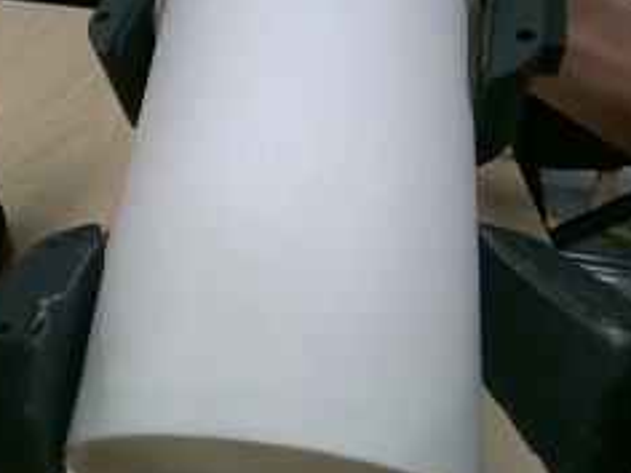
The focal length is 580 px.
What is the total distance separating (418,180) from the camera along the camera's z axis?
82 mm

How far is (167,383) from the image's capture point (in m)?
0.066

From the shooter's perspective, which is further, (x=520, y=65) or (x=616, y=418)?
(x=520, y=65)

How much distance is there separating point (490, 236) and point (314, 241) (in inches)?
1.21

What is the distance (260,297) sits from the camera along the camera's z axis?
0.224 feet

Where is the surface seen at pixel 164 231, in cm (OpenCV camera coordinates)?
(-2.0, -0.1, 7.6)

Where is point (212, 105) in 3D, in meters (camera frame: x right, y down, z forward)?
(-0.015, -0.019, 0.082)

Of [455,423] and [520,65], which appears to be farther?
[520,65]

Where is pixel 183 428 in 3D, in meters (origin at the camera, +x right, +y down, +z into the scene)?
(-0.015, 0.021, 0.063)

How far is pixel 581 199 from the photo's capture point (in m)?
1.531

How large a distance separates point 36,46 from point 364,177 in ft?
1.301

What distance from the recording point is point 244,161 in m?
0.077

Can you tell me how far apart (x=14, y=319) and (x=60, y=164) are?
23.7cm

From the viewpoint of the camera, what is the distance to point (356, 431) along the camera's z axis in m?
0.065

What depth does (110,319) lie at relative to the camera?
6.7 centimetres

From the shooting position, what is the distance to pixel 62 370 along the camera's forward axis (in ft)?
0.231

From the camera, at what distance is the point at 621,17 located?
0.255 meters

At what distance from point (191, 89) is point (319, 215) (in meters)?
0.030

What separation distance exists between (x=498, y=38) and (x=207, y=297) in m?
0.068

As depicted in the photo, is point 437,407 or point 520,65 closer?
point 437,407
